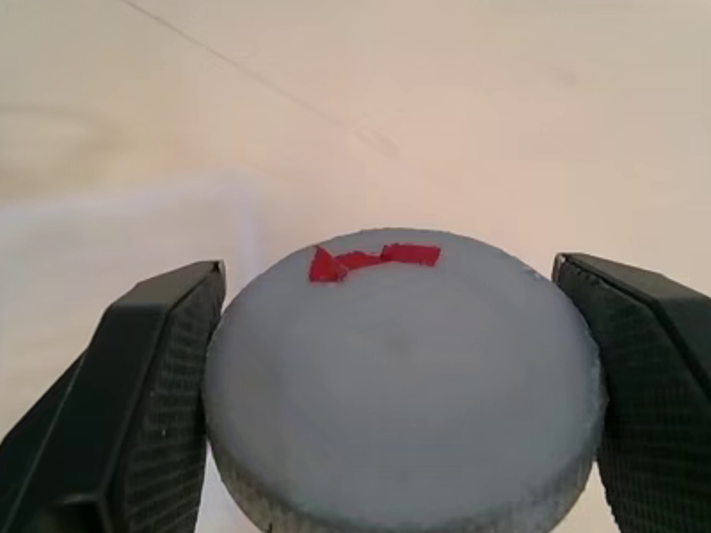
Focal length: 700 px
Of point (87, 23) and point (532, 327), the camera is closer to point (532, 327).
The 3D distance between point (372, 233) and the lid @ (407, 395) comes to 3.0 centimetres.
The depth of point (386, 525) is 6.8 centimetres.
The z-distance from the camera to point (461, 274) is 9.2 centimetres.
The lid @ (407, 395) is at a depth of 7.8 centimetres.
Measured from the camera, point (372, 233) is 10.1 centimetres away.
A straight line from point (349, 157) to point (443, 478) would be 22.9 centimetres long.
